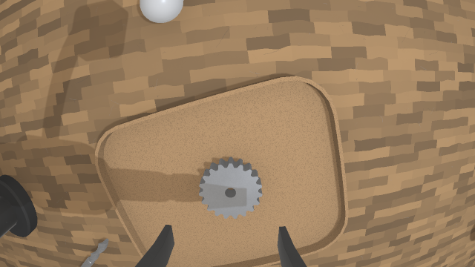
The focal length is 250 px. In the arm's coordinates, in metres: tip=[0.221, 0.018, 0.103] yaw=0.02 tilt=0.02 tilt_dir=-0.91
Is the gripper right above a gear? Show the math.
Gear: at (233, 179)
Where the gripper would land: (228, 188)
Error right in the picture ≈ 0.005 m
Error up in the picture ≈ 0.017 m
Picture right, in the arm's axes = (cos(yaw), sin(yaw)) = (cos(0.02), sin(0.02)) = (1.000, 0.020)
Picture up, in the arm's axes = (-sin(yaw), cos(yaw)) = (-0.020, 1.000)
Move = error right × picture right + error up × picture up = 0.005 × (1.000, 0.020) + 0.017 × (-0.020, 1.000) = (0.005, 0.017) m
Goal = tip + move = (0.221, 0.018) + (0.005, 0.017) = (0.226, 0.035) m
Distance to move = √(0.005² + 0.017²) = 0.018 m
Lined up (within 0.02 m)? 0.018 < 0.02, so yes
